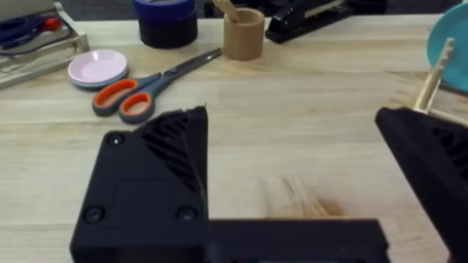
A grasp on the wooden cup requires a jaw opening of about 2.2 inches.
The segment joining the pink dish at (98, 65) and the wooden cup at (244, 32) has a length of 8.3 inches.
